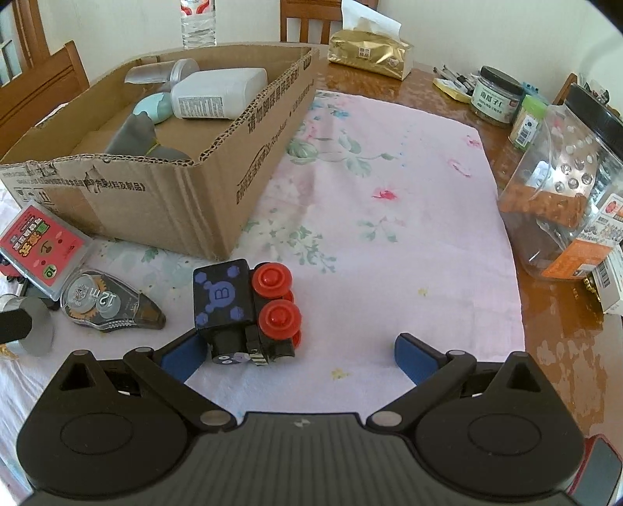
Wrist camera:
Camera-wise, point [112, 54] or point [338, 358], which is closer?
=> point [338, 358]
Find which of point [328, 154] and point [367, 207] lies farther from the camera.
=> point [328, 154]
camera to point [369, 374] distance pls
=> ~14.2 centimetres
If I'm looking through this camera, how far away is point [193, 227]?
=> ~14.8 centimetres
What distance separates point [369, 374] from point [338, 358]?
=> ~1.9 centimetres
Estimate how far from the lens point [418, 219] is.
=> ~20.4 centimetres
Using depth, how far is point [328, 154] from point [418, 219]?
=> ~9.8 centimetres
